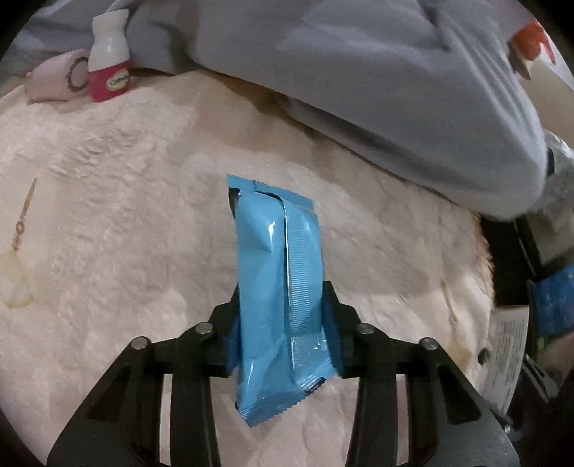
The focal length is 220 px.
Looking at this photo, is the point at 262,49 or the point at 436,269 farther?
the point at 436,269

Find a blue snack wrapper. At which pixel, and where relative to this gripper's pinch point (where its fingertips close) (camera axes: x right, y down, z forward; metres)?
(276, 287), offset (-0.003, -0.013, -0.039)

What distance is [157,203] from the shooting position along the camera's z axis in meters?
0.127

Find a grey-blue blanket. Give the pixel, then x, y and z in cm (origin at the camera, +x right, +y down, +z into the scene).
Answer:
(359,72), at (4.7, -10.2, 10.5)

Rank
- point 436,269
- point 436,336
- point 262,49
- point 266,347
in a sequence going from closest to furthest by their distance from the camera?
point 266,347 → point 262,49 → point 436,336 → point 436,269

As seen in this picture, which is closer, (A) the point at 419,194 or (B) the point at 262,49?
(B) the point at 262,49

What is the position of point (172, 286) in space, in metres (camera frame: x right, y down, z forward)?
(-0.064, 0.029, 0.114)

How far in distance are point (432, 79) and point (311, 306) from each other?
148 mm

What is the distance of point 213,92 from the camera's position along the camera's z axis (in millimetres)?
159

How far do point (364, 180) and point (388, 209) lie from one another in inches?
1.29

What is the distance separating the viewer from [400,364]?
0.061 meters

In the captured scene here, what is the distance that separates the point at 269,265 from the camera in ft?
0.306

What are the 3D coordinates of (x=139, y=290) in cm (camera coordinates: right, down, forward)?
(-8.3, 3.2, 10.4)

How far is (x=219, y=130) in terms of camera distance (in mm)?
160

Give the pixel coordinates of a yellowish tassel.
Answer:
[14,283]

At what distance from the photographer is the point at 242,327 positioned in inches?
3.33

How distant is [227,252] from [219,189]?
4.6cm

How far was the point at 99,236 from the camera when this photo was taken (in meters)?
0.103

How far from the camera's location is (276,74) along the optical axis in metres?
0.132

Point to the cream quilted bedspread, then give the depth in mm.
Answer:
(107,215), 110 mm

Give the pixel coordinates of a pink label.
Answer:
(108, 84)

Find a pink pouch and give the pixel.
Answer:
(54, 78)
